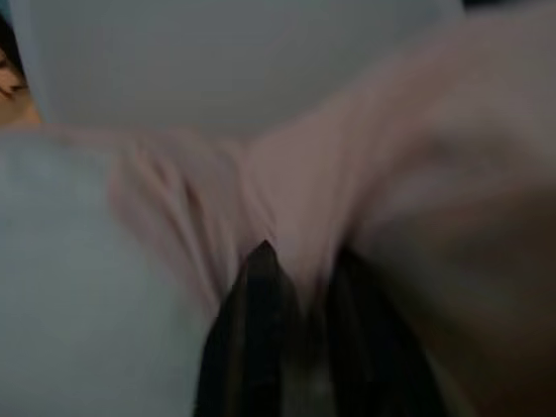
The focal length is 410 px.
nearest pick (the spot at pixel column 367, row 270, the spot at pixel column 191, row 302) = The spot at pixel column 367, row 270.
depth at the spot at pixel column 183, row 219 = 11.1 cm.
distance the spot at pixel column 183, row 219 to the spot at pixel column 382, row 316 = 6.0 cm.
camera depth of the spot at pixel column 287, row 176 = 10.4 cm.
